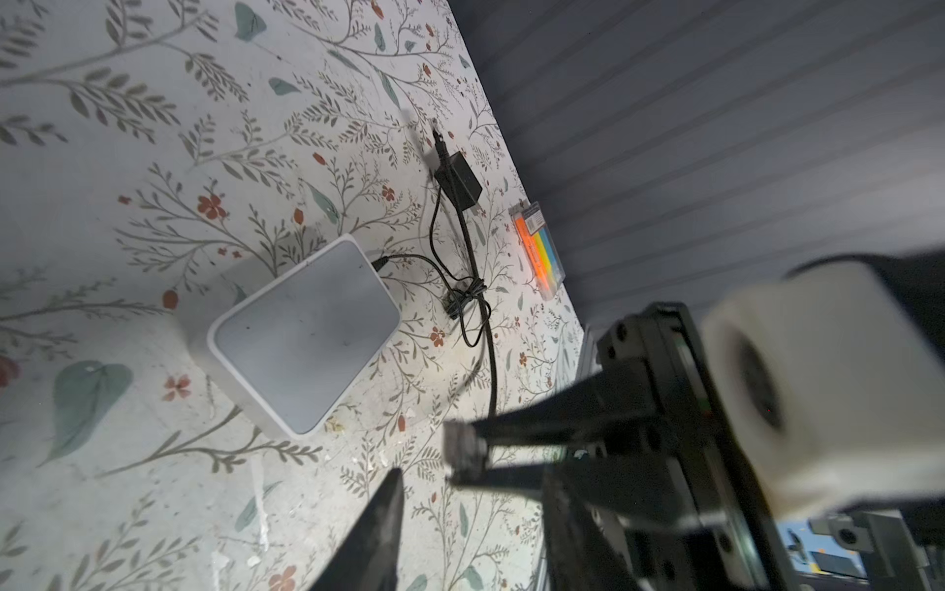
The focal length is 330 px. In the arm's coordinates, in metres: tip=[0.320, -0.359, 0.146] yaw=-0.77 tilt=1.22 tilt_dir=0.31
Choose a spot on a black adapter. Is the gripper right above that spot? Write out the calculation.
Black adapter: at (464, 185)
Spot straight below the gripper: (257, 492)
Gap right in the image ~ 0.114 m
Gap up in the image ~ 0.267 m
Image right, in the arm's axes = (cos(yaw), sin(yaw)) = (cos(-0.77), sin(-0.77)) = (0.718, -0.696)
Image up, in the arm's axes = (-sin(yaw), cos(yaw)) = (0.696, 0.718)
Move = gap right * image right + gap up * image up = 0.114 * (0.718, -0.696) + 0.267 * (0.696, 0.718) = (0.268, 0.112) m
New position = tip + move = (0.320, -0.359) + (0.268, 0.112) = (0.588, -0.247) m
Distance to move = sqrt(0.268**2 + 0.112**2) = 0.290 m
Lined up (within 0.02 m)? 0.290 >= 0.02, so no
